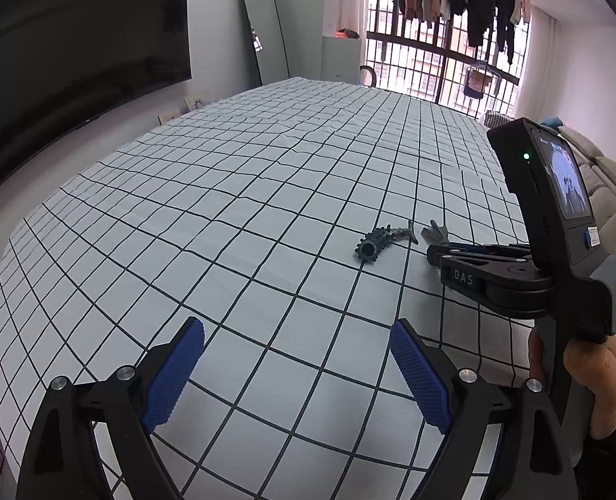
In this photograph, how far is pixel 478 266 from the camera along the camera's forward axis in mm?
122

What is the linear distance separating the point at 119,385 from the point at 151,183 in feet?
1.065

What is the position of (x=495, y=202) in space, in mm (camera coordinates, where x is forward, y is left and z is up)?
(322, -287, 72)

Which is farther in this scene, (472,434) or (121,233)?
(121,233)

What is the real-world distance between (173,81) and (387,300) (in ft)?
5.146

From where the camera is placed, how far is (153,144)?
0.412 meters

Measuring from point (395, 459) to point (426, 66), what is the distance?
4.143 m

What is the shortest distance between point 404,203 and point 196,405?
0.950 feet

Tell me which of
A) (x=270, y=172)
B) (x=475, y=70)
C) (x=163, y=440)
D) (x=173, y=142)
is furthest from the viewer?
(x=475, y=70)

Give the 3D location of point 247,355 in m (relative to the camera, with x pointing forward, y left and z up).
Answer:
(0.161, 0.040, -0.070)

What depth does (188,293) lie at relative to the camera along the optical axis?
19.3 centimetres

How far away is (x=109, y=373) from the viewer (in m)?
0.134

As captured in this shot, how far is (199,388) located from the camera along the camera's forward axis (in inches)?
5.55

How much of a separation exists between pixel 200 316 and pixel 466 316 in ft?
0.704

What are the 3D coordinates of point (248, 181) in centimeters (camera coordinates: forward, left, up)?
(31.1, 7.3, 8.5)

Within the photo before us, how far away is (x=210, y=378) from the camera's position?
14.7 cm

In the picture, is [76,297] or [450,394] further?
[76,297]

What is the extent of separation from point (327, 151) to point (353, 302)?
0.873 ft

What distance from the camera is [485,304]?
11.2cm

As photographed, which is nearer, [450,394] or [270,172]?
[450,394]

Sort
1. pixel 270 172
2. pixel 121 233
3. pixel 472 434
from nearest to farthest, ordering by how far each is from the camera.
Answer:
pixel 472 434
pixel 121 233
pixel 270 172

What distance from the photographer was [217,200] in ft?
0.918

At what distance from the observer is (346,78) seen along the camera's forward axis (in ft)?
6.241
